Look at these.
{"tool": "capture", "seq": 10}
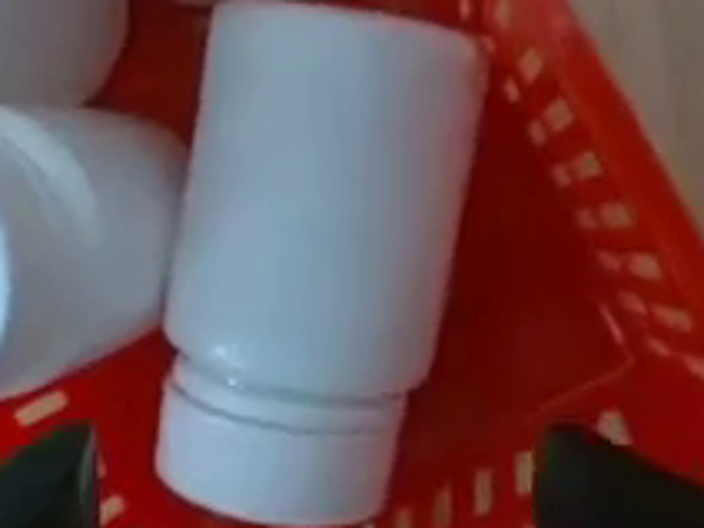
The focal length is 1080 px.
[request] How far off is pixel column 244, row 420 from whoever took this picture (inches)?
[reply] 5.7
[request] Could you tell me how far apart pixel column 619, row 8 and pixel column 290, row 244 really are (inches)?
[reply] 3.2
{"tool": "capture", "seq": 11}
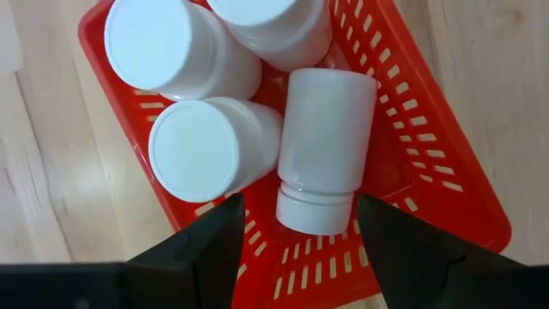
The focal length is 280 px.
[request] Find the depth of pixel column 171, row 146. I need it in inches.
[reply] 4.0
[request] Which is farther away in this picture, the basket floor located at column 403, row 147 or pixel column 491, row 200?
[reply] basket floor located at column 403, row 147
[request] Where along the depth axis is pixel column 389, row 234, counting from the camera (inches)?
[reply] 3.2
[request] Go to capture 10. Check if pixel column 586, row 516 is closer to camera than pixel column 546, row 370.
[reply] yes
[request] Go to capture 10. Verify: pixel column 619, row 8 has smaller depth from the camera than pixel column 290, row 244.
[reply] no
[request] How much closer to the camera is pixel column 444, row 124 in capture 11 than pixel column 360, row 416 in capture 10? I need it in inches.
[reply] 2.1
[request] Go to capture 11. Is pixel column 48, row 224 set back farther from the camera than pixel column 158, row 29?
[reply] yes
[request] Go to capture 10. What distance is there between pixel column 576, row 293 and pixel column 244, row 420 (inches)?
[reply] 2.5
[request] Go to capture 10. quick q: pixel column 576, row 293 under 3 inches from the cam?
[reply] no
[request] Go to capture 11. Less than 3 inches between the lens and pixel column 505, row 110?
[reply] no
